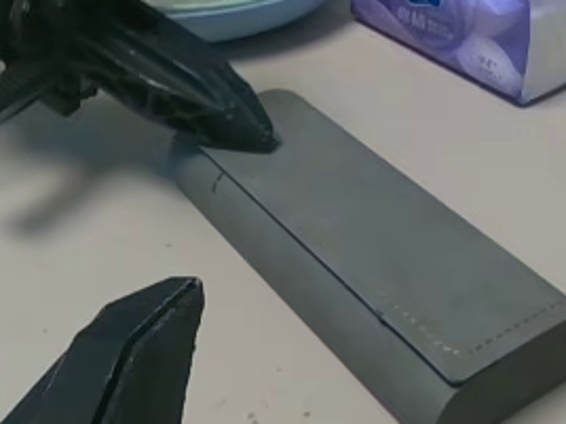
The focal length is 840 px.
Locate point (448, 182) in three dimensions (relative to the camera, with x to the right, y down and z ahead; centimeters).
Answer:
(6.2, -1.1, 30.7)

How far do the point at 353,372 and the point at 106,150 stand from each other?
14.7cm

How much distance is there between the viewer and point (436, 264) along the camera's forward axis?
22.8cm

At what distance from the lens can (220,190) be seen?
273 mm

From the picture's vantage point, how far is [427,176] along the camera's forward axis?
1.020 feet

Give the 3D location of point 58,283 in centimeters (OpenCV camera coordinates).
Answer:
(-7.0, 2.3, 26.4)

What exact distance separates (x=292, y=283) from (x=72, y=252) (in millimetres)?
77

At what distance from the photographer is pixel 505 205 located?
295 mm

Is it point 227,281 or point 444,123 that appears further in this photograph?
point 444,123

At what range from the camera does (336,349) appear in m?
0.237

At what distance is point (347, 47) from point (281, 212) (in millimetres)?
170

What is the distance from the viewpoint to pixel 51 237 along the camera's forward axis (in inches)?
11.17

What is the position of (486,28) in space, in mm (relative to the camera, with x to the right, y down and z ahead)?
(85, -77, 344)

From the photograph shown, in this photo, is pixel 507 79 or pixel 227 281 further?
pixel 507 79

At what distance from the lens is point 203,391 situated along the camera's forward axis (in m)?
0.228

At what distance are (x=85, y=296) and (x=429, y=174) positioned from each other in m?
0.133

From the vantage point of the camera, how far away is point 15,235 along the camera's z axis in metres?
0.285

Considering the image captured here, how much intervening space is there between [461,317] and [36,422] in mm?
143

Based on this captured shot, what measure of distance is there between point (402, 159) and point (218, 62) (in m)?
0.080

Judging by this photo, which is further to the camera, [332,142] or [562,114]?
[562,114]

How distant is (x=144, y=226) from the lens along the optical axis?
0.287 meters
